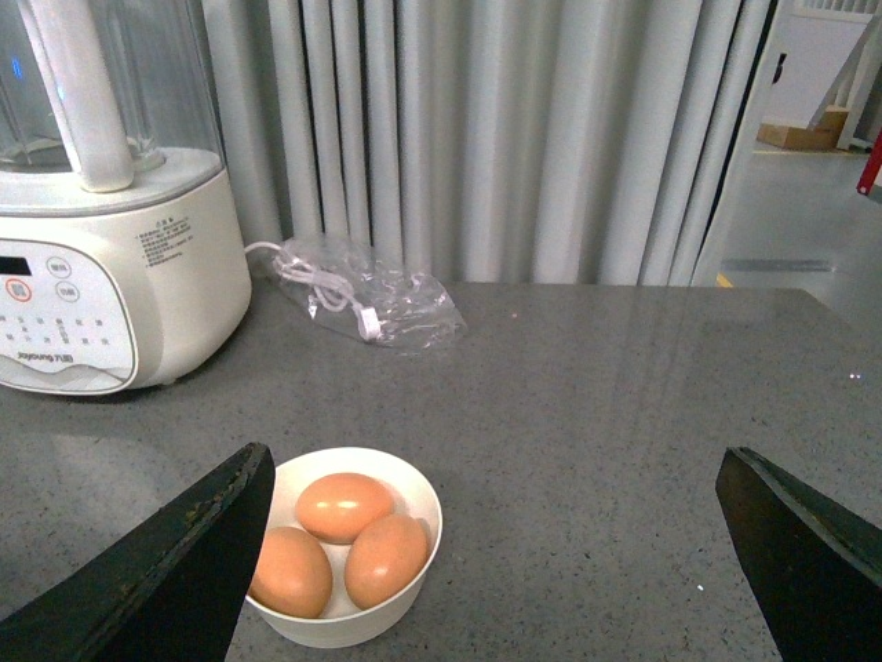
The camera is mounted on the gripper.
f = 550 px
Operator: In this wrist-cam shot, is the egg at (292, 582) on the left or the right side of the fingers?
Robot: Looks like left.
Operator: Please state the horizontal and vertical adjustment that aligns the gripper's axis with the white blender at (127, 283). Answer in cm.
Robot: Shift 24.2 cm left and 9.8 cm down.
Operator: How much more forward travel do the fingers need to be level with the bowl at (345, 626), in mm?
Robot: Roughly 85 mm ahead of the tips.
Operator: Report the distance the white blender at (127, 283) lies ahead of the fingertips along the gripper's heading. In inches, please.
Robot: 11.5 in in the pointing direction.
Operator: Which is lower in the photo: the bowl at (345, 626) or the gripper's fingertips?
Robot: In the photo, the bowl at (345, 626) appears lower than the gripper's fingertips.
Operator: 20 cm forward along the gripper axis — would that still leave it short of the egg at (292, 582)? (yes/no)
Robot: no
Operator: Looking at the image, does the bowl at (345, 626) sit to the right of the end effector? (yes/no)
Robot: no
